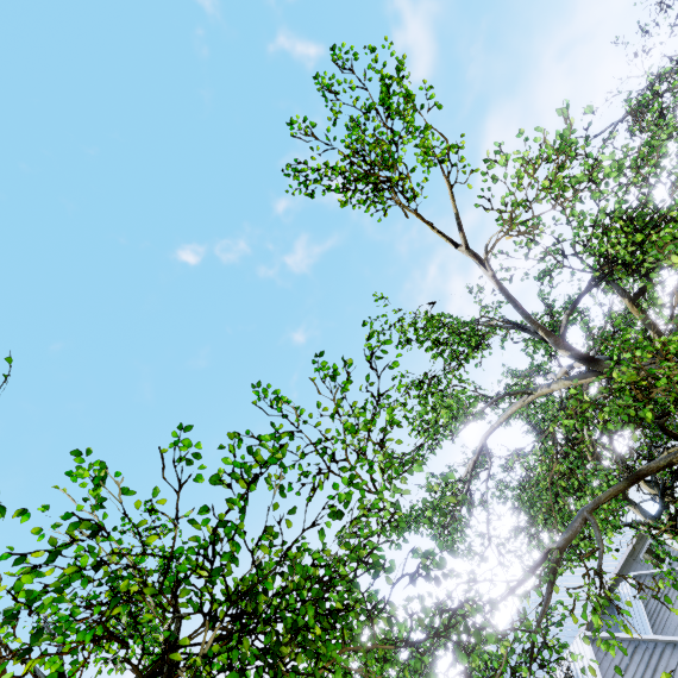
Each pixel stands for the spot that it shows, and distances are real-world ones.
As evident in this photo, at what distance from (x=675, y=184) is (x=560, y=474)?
8000mm

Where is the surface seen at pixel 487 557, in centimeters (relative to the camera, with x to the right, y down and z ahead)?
(431, 632, 1097)

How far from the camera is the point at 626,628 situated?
4781 millimetres

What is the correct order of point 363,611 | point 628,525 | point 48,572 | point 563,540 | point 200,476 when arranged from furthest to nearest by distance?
point 628,525
point 563,540
point 363,611
point 48,572
point 200,476

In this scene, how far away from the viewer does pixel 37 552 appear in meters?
4.49

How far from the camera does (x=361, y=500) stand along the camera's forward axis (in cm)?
547

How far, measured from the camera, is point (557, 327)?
14.5 metres

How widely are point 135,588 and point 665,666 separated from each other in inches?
863

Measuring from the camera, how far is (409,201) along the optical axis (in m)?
9.75

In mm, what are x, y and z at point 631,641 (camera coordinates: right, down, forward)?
(12415, 12828, 15967)

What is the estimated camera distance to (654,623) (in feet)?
67.6

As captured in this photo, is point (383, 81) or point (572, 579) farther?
point (572, 579)

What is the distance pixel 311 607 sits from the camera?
4.36 metres

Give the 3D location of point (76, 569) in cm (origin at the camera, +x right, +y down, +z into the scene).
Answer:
(-263, 231, 385)

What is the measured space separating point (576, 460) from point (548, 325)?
22.5ft

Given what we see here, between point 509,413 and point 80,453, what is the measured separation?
37.4 ft

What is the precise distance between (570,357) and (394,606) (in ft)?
25.3

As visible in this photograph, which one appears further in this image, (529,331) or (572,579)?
(572,579)

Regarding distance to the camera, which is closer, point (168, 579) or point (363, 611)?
point (168, 579)

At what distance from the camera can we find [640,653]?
15.6 meters

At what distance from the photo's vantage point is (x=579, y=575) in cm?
2704

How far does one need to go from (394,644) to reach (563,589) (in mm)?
27762

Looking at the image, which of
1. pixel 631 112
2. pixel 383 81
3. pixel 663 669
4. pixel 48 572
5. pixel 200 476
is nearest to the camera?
pixel 200 476
